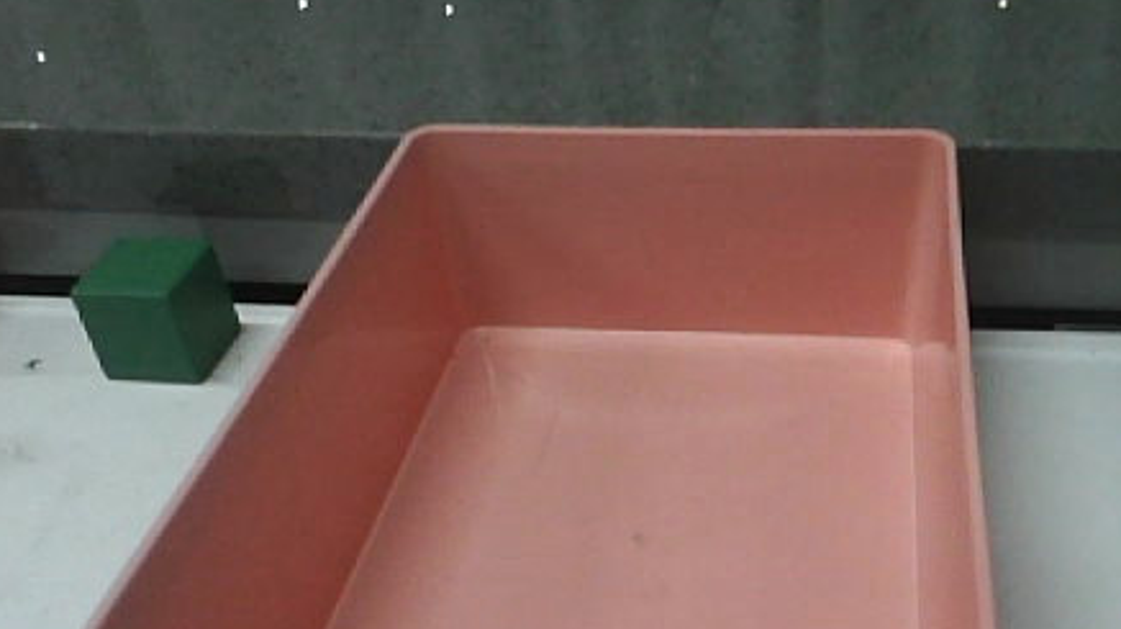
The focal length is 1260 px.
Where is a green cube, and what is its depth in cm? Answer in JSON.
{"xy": [157, 309], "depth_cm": 57.9}
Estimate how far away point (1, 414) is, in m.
0.596
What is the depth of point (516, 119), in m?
0.591
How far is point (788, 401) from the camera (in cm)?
56.9
